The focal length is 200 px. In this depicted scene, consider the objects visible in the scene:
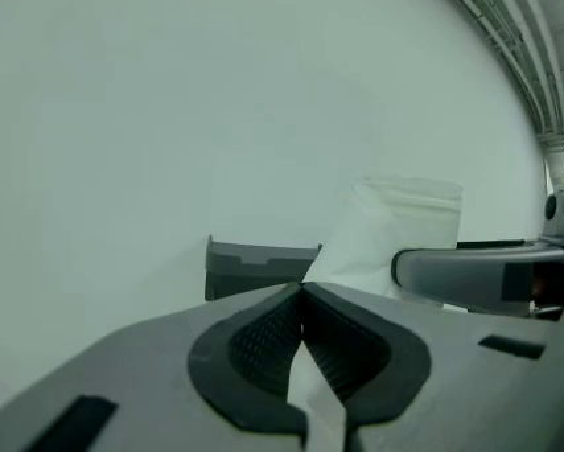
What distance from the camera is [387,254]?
11.5 cm

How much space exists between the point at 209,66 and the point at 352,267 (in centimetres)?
31.9

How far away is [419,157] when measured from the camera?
0.38m

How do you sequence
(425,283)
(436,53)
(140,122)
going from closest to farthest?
(425,283) → (140,122) → (436,53)

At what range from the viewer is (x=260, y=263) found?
0.668ft

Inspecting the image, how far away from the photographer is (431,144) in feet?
1.27

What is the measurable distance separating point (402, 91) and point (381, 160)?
0.20 metres

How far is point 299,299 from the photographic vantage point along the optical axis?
0.10m

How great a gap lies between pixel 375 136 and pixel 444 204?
0.943ft

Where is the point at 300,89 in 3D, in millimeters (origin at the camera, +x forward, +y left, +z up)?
(276, -28, 223)

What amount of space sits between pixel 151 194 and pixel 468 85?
102.1 cm

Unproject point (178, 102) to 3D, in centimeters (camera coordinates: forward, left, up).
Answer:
(22.7, 14.7, 16.4)

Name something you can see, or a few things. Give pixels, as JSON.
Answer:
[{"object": "loose sheet", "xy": [313, 403]}]

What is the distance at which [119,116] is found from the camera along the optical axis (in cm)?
20.5

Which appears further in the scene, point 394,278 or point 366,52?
point 366,52

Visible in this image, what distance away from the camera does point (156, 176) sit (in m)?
0.23

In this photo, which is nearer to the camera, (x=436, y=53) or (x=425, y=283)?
(x=425, y=283)

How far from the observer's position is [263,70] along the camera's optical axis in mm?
253
